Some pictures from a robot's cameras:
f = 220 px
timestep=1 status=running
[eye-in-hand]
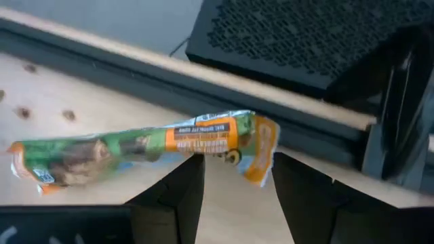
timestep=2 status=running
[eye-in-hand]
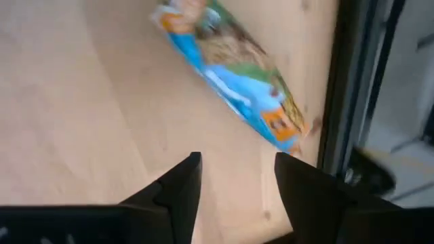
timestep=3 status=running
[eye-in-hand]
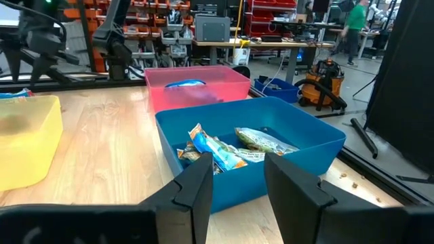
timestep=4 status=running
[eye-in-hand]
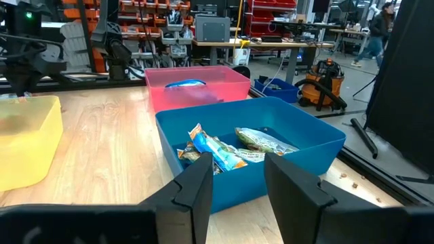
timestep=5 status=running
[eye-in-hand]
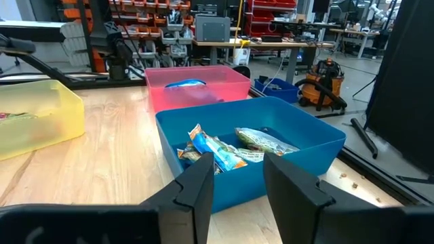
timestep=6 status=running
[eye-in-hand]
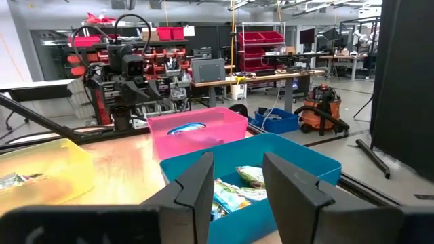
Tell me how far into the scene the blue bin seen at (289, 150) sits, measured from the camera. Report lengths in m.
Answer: 0.423 m
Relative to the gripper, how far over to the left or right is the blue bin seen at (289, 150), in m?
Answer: right 0.127 m
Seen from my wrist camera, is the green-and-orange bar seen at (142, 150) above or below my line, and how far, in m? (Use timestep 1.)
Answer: up 0.009 m
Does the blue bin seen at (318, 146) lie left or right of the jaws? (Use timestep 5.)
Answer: right
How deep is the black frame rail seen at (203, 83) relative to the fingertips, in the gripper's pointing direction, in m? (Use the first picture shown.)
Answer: 0.030 m
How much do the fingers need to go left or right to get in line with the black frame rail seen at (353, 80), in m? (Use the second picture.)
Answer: right 0.091 m
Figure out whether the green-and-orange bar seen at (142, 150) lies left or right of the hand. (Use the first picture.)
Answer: left
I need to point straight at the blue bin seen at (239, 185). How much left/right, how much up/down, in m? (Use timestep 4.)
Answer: right 0.014 m / down 0.101 m
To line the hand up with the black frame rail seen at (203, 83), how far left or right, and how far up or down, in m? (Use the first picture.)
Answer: left 0.019 m / up 0.032 m
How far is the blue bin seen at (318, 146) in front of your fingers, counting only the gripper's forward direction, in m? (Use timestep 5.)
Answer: 0.158 m
